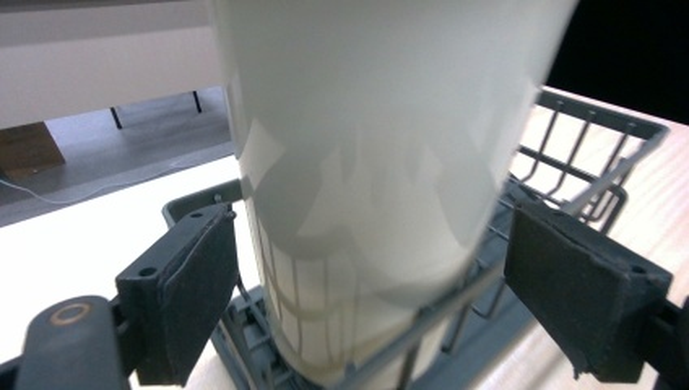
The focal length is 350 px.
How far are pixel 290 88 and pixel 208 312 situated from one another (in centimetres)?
5.3

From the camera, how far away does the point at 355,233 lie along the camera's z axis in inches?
3.53

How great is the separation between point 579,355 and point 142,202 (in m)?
0.320

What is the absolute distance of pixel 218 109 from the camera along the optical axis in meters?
2.146

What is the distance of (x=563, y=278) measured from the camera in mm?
75

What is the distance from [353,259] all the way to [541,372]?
0.523ft

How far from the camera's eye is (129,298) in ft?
0.202

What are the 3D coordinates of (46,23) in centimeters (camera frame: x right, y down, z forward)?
(-93.1, -53.6, 109.4)

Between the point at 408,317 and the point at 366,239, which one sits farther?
the point at 408,317

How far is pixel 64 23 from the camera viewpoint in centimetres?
111.8

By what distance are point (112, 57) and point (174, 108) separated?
91.5 cm

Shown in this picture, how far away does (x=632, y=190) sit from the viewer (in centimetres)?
32.7

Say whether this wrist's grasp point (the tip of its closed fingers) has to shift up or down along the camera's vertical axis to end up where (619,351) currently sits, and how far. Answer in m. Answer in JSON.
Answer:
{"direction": "down", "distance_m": 0.022}

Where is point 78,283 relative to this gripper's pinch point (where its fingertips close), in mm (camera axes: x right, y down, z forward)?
(-184, 50, 116)

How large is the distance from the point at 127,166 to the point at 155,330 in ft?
5.953

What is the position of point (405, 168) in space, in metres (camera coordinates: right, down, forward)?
(0.014, -0.006, 0.080)

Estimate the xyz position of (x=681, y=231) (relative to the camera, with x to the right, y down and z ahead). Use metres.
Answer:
(0.271, 0.029, 0.282)

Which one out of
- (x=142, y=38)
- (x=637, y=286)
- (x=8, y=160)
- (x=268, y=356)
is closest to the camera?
(x=637, y=286)

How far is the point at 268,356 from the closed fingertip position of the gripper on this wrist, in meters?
0.102

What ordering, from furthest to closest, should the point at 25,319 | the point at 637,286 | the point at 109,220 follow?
the point at 109,220 > the point at 25,319 > the point at 637,286

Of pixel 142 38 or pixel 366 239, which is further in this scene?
pixel 142 38

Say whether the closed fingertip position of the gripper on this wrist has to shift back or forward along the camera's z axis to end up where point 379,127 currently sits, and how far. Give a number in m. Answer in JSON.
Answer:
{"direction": "back", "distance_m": 0.039}

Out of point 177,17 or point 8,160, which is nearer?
point 177,17

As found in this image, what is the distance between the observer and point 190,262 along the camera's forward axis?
72mm

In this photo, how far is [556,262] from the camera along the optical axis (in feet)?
0.252

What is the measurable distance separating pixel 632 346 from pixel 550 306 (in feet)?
0.053

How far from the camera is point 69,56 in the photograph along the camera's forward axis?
1.170 metres
